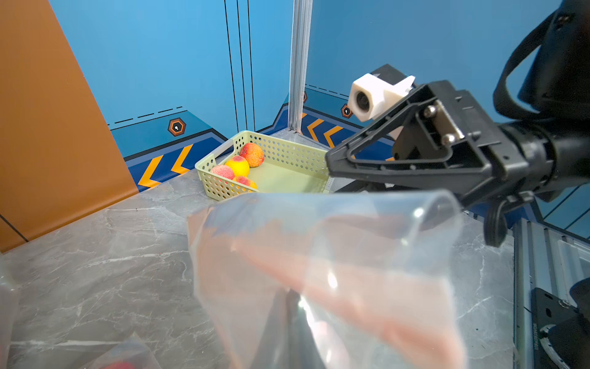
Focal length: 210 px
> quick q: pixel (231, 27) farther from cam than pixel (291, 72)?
No
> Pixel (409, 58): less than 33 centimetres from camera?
No
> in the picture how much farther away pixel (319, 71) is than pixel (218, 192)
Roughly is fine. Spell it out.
Twenty-five centimetres
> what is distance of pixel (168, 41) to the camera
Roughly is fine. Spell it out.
Forty-five centimetres
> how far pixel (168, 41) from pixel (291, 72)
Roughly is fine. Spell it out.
Forty-two centimetres
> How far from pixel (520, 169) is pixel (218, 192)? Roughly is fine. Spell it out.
Forty-six centimetres
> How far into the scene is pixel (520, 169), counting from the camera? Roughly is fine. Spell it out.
Eleven centimetres
